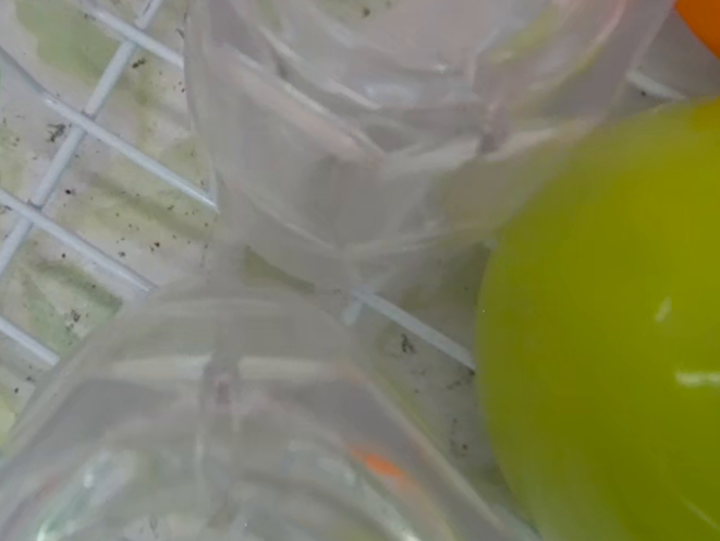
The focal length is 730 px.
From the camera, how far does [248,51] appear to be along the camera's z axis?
0.09 meters

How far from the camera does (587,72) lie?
0.308 feet

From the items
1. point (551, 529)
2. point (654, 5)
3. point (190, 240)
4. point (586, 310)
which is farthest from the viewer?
point (190, 240)

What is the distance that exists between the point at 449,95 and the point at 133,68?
5.49 inches

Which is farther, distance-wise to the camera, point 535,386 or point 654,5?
point 535,386

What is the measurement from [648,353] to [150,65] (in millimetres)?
145

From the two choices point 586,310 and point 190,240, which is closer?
point 586,310

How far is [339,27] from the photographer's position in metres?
0.09

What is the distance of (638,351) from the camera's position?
0.14 metres

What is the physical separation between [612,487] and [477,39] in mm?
85

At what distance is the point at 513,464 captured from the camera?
172 millimetres

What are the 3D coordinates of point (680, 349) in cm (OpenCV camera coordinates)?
(5.1, 1.2, 13.6)

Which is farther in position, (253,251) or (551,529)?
(253,251)

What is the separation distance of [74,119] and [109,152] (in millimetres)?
14

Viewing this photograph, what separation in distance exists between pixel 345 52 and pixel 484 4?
0.060ft

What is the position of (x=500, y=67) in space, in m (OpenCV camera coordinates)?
(0.016, -0.024, 0.093)

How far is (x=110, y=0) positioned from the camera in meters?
0.20

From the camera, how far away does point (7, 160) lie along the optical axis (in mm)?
196

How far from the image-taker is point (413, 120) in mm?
92

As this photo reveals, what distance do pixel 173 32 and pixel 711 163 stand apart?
139 millimetres

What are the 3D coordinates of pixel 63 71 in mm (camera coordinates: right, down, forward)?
(-88, -55, 200)

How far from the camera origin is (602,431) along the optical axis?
0.14 metres

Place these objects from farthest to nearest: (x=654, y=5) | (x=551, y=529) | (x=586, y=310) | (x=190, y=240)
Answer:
(x=190, y=240), (x=551, y=529), (x=586, y=310), (x=654, y=5)
